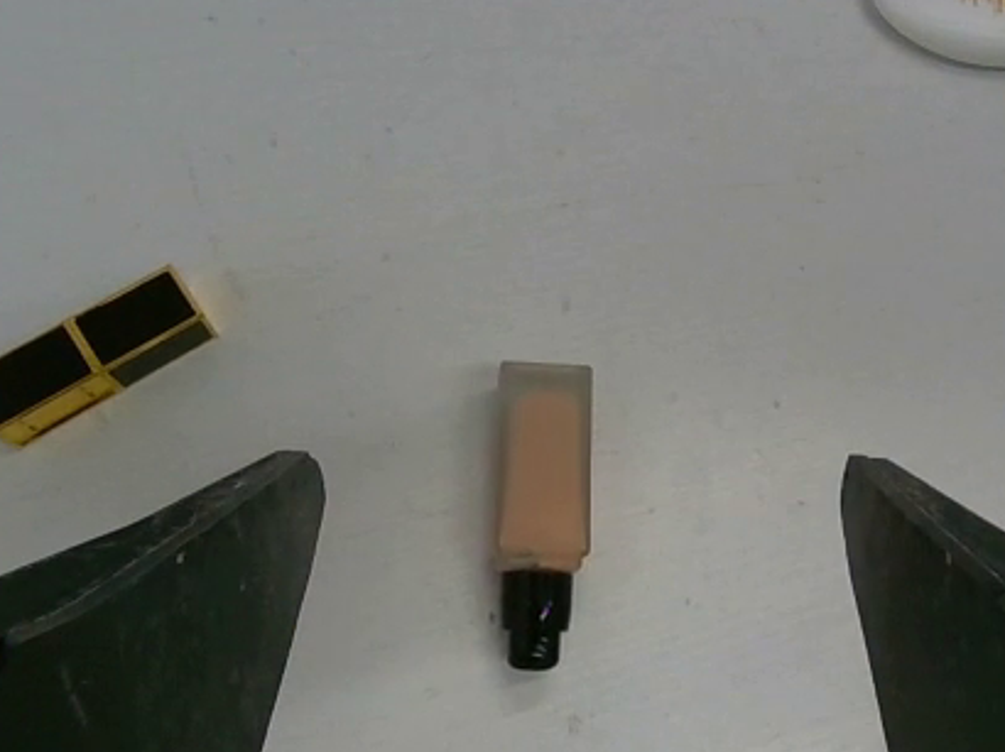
**Question:** Jaw opening for the black cap, in inches? Reply in plain English.
**Answer:** About 0.8 inches, judging by the image.

**Question:** Quick question, how long is the black cap, in inches? Reply in plain English.
**Answer:** I'd guess 1.2 inches.

**Question:** What distance is the black cap from the camera at, in inches? Reply in plain English.
**Answer:** About 12.2 inches from the camera.

